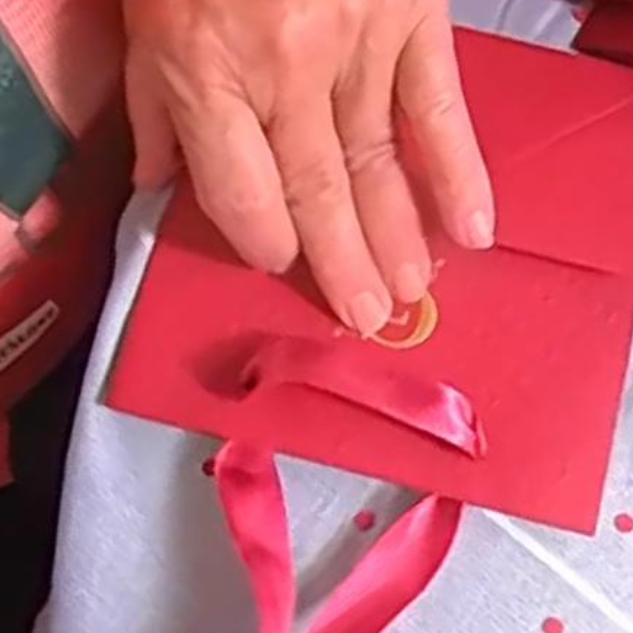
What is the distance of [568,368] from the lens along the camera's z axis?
0.935 feet

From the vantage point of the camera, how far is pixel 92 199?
1.108ft

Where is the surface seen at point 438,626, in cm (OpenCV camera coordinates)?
(3.3, 8.3, 28.0)

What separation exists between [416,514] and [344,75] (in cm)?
11.9

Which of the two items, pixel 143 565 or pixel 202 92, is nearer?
pixel 202 92

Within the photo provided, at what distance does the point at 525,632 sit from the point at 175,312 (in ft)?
0.43

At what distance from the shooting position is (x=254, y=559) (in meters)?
0.27

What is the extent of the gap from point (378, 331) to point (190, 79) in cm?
9.3

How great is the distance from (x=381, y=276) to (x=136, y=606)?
0.361ft

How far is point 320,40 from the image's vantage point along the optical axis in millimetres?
234

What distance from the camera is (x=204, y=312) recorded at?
291mm

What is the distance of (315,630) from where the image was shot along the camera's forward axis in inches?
10.83

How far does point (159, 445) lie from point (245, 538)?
0.04 metres

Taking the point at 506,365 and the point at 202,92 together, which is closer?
the point at 202,92

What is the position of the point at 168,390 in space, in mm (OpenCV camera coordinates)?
(-41, 20, 288)

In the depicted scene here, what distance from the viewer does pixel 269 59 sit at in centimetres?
23.3

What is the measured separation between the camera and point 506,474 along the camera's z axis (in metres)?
0.28

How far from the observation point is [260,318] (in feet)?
0.95

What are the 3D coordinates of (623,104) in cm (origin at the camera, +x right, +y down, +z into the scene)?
(9.2, -6.3, 29.8)

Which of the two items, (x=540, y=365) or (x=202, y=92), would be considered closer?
(x=202, y=92)

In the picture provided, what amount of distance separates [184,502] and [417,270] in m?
0.09
